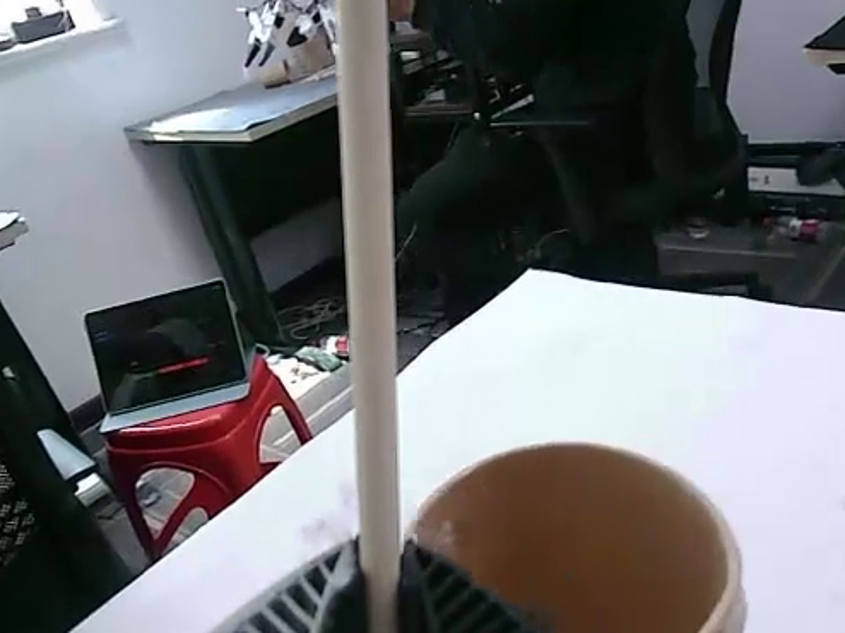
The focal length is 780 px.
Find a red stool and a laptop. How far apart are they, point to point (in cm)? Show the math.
Red stool: pixel (214, 443), depth: about 105.2 cm
Laptop: pixel (168, 372), depth: about 112.1 cm
Offset in the image plane: about 13.0 cm
Depth offset = 112.1 - 105.2 = 6.9 cm
Total distance = sqrt(offset in the image plane^2 + depth offset^2) = sqrt(13.0^2 + 6.9^2) = 14.7 cm
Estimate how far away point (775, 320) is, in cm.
51.6
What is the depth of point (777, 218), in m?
2.087
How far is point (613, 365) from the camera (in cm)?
51.4
